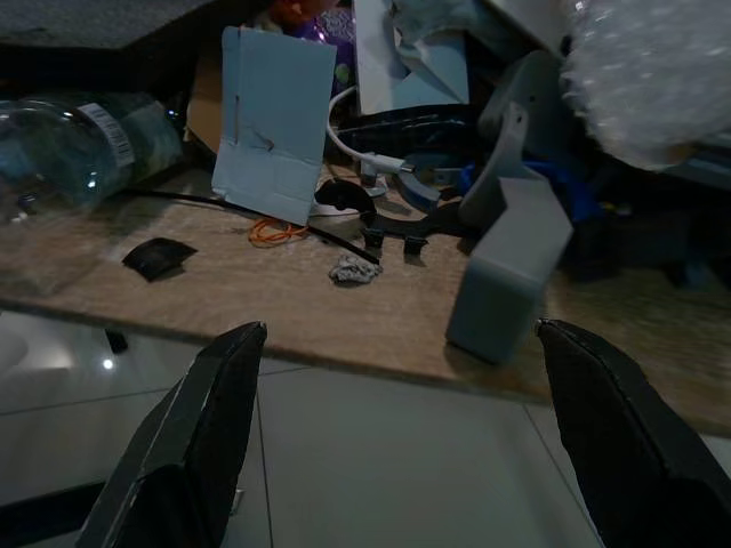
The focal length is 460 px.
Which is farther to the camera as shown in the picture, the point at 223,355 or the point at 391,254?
the point at 391,254

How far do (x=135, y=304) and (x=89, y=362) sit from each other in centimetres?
94.8

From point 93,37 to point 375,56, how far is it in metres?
0.170

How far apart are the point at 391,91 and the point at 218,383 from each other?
257mm

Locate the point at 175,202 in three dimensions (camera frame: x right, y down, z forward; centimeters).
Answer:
(-9.3, -3.5, 22.6)

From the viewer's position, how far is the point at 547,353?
10.7cm

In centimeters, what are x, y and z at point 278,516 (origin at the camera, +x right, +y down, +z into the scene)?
(-15.1, 42.0, 80.3)

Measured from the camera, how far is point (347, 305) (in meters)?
0.191

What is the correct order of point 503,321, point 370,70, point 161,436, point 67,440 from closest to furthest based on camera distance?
point 161,436 → point 503,321 → point 370,70 → point 67,440

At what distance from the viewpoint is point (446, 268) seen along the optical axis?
21.3cm

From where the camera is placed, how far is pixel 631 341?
0.189m

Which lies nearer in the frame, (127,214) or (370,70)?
(127,214)

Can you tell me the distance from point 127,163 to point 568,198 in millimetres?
199

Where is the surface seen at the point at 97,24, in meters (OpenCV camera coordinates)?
(-0.125, -0.117, 0.216)

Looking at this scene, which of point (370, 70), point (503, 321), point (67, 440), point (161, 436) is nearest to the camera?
point (161, 436)

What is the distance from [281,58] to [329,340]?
0.127 metres

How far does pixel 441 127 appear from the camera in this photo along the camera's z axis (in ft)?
0.874

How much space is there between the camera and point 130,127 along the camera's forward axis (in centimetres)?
20.3

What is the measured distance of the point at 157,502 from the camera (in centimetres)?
6.5

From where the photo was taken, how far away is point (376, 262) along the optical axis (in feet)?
0.694

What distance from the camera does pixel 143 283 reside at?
0.621 feet

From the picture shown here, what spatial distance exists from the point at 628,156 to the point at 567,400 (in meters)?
0.124

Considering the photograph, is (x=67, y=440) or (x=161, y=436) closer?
(x=161, y=436)
